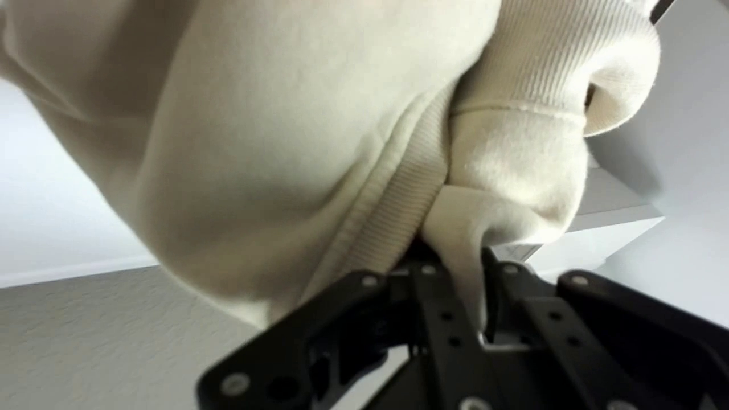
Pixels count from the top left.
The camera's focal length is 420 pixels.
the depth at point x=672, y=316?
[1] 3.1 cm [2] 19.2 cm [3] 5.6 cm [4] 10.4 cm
4
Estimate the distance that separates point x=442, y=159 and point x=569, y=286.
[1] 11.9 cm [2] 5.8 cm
2
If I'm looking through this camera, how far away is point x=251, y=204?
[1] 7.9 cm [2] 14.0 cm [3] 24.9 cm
2
